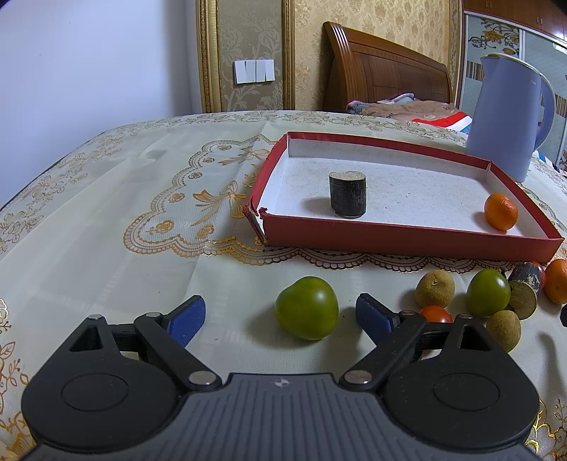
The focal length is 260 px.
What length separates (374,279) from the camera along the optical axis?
175 millimetres

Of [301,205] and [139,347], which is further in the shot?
[301,205]

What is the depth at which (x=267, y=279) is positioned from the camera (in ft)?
0.584

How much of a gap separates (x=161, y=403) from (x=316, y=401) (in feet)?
0.118

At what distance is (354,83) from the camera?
106.6 cm

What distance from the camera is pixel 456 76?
6.775 feet

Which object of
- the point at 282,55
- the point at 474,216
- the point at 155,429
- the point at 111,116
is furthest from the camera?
the point at 282,55

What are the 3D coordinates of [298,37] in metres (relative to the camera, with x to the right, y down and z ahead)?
(0.078, -0.851, 0.908)

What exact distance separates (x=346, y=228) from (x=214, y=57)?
2.726 feet

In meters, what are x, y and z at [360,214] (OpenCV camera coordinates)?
(0.072, -0.019, 0.232)

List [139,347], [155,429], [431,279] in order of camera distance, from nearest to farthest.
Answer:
[155,429]
[139,347]
[431,279]

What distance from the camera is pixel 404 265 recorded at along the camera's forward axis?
0.185 metres

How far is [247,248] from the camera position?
0.201m

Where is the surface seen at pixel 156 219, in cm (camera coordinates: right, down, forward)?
(-12.0, -1.6, 23.5)

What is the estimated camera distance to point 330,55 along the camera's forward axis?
1.057 metres

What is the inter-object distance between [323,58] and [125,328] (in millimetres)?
1319

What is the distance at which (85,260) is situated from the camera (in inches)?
7.40

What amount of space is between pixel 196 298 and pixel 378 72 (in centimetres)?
151.5

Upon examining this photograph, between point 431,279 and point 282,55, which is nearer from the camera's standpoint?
point 431,279

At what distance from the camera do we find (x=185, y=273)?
0.181 meters

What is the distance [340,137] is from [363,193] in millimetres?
132

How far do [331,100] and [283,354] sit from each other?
1246 millimetres

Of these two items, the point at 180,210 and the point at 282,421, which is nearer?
the point at 282,421
